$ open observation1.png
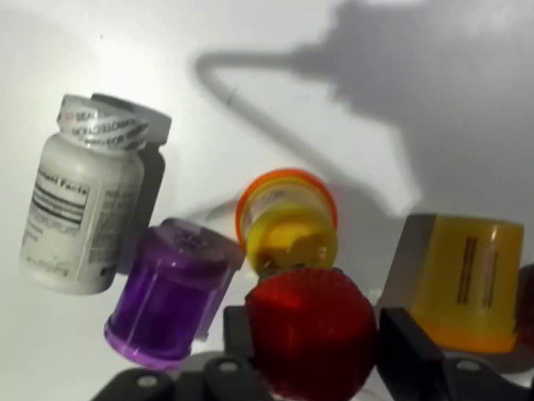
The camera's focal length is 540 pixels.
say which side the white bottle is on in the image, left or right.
left
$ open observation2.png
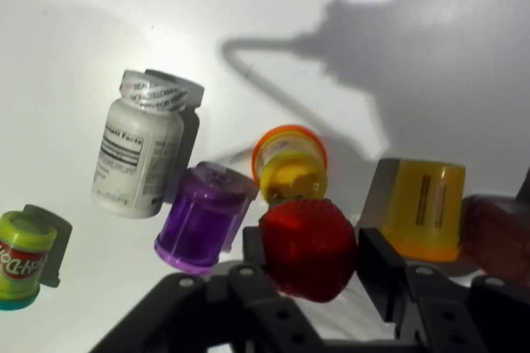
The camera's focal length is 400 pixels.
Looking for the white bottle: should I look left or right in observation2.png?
left
